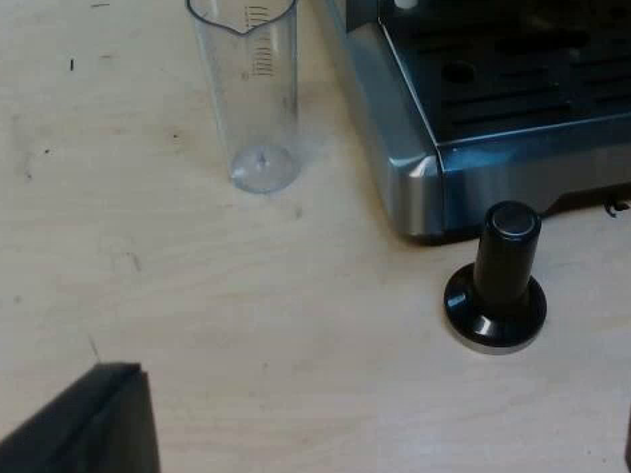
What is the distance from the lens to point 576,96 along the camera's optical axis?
0.416 meters

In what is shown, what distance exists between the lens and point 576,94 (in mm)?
418

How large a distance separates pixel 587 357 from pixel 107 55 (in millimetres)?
357

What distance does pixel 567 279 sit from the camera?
0.408m

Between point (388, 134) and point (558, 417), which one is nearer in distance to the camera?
point (558, 417)

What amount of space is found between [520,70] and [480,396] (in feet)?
0.590

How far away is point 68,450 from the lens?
0.301 ft

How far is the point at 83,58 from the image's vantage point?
540mm

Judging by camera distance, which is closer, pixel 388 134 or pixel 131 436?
pixel 131 436

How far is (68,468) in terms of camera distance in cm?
9.1

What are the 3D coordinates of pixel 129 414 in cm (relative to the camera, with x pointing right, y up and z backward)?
(-2.4, -2.3, -10.9)

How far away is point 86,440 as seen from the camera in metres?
0.096

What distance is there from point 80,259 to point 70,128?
0.345 feet

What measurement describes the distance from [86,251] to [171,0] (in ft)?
0.761

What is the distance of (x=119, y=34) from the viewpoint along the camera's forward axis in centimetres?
55.6

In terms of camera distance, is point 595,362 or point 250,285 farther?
point 250,285

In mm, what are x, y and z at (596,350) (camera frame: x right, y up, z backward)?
(134, -54, -380)
